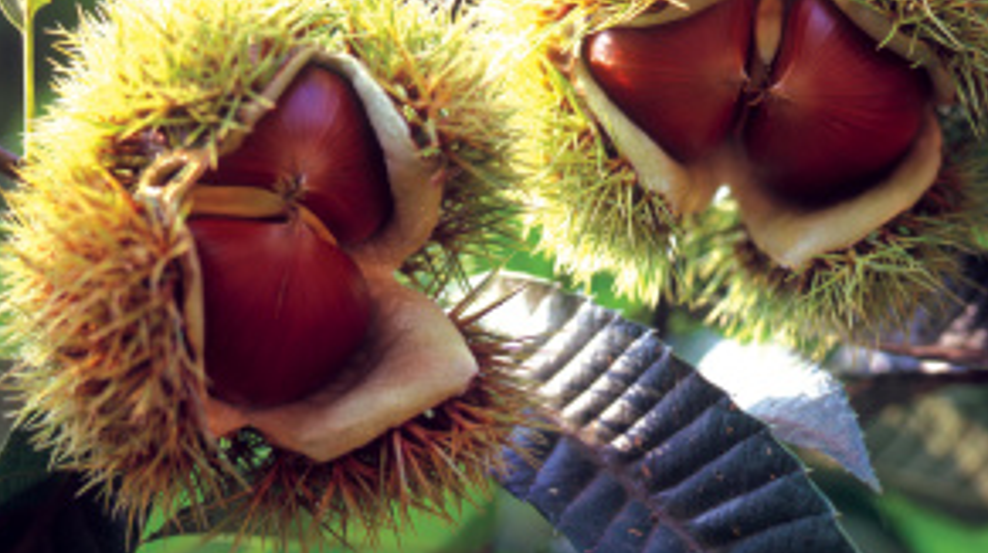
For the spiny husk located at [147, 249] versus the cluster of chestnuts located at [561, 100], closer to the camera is the spiny husk.
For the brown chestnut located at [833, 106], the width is 3 centimeters.
